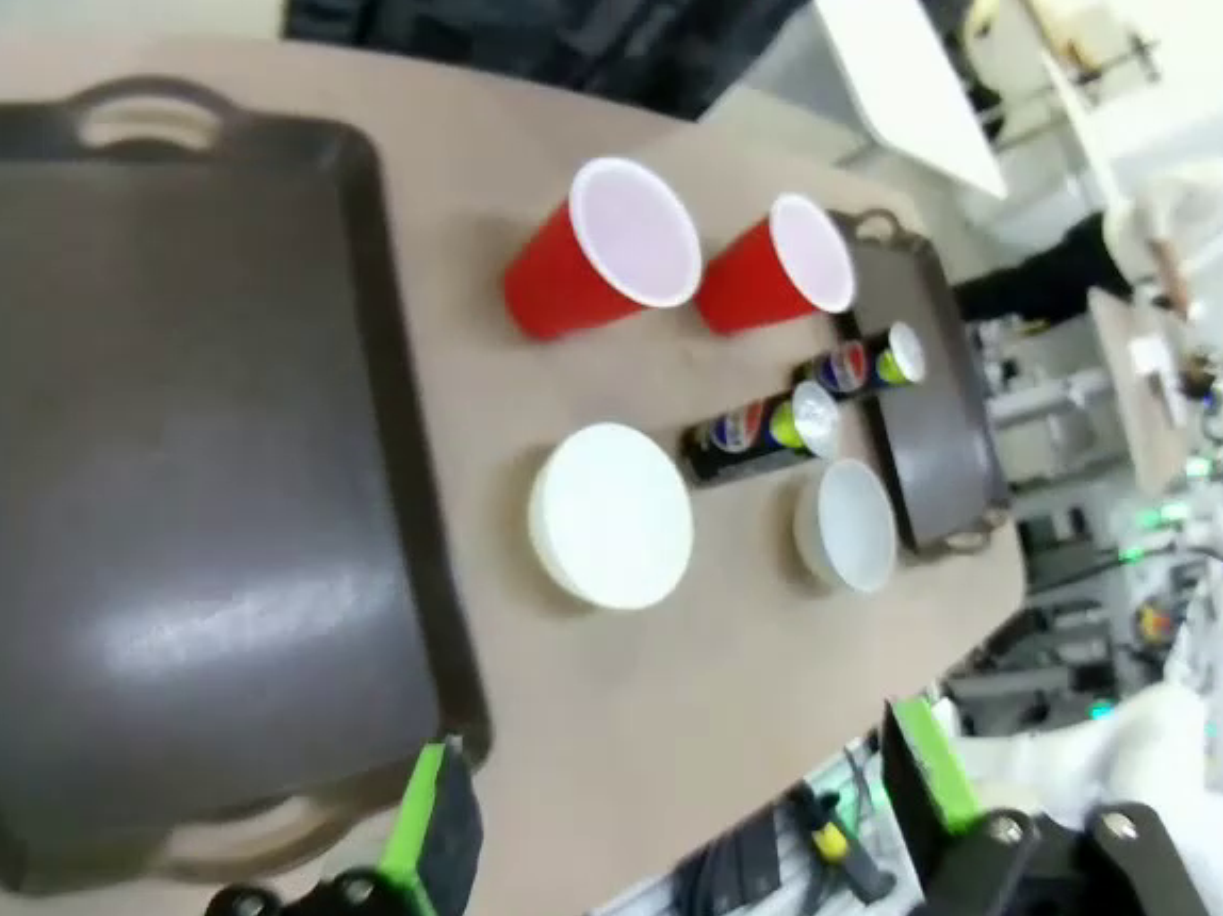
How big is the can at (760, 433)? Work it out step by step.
True span ≈ 12.1 cm
Edges: (680, 452), (837, 415)
Span in pixels = √((837 − 680)² + (452 − 415)²) = 161 px
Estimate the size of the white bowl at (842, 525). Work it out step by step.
True span ≈ 10.8 cm
Edges: (845, 459), (845, 586)
Span in pixels = 586 − 459 = 127 px
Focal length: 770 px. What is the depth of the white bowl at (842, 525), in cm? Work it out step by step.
Depth = focal length × true span / span in pixels = 770 × 10.8 / 127 = 65.5 cm
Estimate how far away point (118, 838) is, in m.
0.266
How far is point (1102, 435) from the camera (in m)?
3.171
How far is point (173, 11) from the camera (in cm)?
113.5
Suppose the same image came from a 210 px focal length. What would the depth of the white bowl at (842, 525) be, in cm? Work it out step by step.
Depth = focal length × true span / span in pixels = 210 × 10.8 / 127 = 17.9 cm
